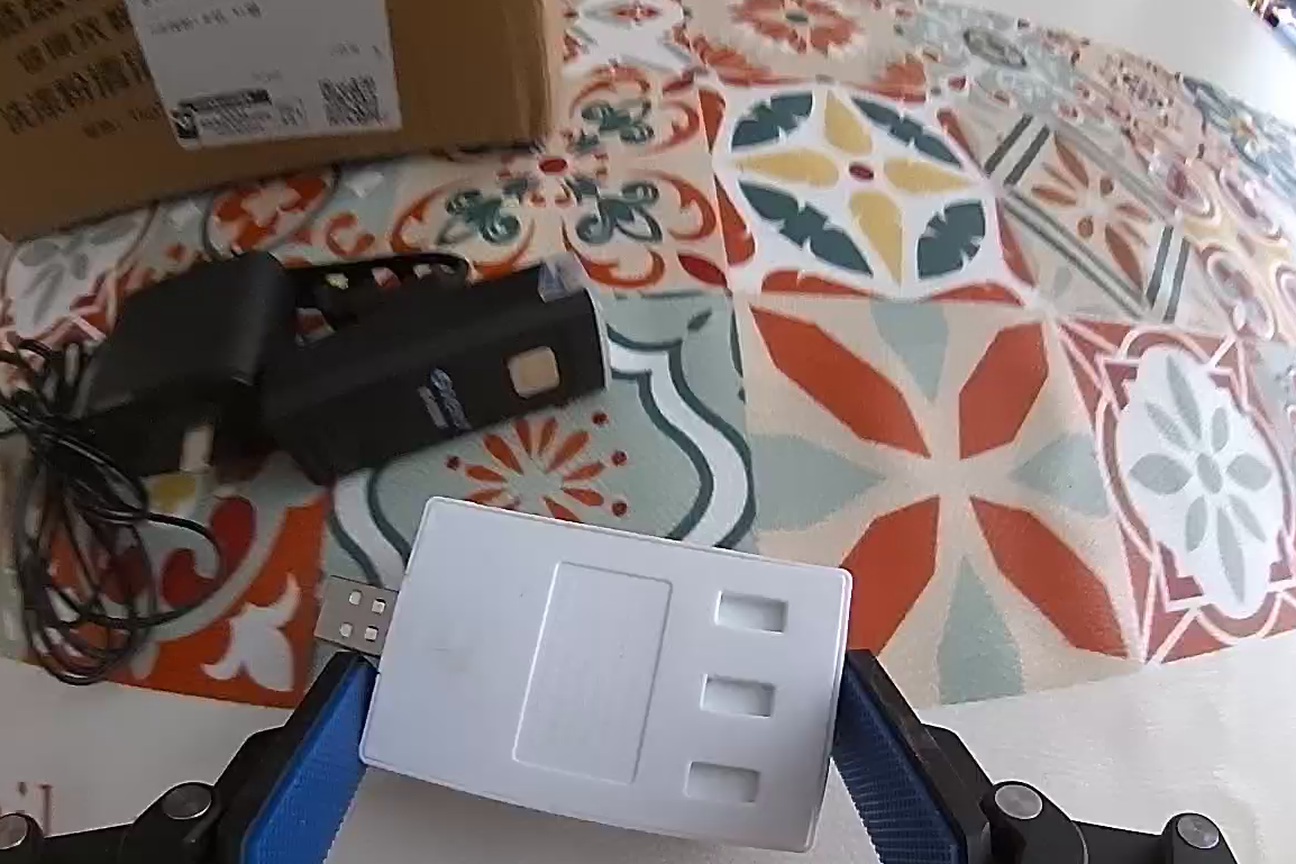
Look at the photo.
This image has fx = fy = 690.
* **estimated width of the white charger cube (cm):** 5
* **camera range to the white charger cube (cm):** 11
